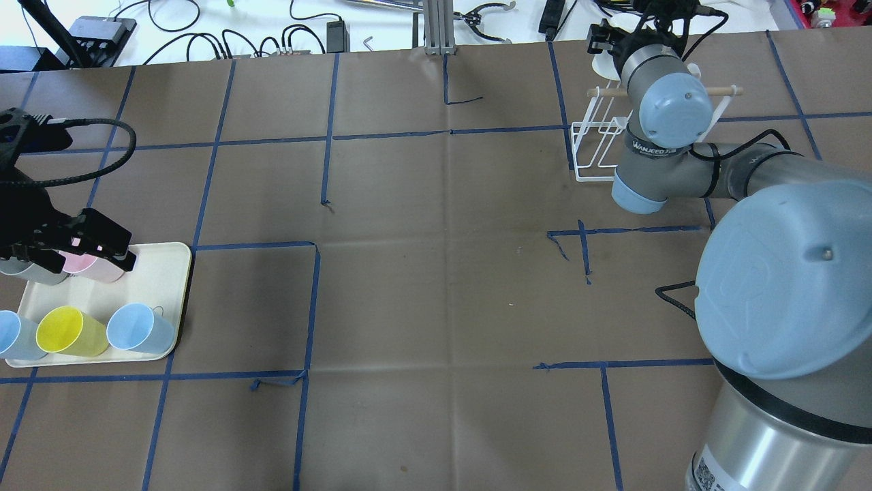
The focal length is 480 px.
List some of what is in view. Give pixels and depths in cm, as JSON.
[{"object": "aluminium frame post", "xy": [438, 14], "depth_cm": 97.0}, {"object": "black power adapter", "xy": [338, 37], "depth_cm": 120.5}]
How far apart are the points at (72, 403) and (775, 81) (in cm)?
145.9
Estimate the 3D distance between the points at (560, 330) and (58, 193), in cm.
104.0
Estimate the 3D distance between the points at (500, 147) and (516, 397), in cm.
47.9
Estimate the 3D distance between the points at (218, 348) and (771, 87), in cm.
119.4
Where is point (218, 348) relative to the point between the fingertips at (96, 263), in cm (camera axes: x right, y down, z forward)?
2.7, 15.7, 25.6
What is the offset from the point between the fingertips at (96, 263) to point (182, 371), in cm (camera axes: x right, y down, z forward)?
-2.5, 19.2, 23.9
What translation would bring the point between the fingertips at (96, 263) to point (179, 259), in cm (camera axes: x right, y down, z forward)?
-7.9, 0.5, 32.9
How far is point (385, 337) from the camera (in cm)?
81.1
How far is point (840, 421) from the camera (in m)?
0.272
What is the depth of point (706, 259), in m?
0.334
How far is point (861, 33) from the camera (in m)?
1.043
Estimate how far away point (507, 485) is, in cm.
71.3
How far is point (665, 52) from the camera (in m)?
0.611
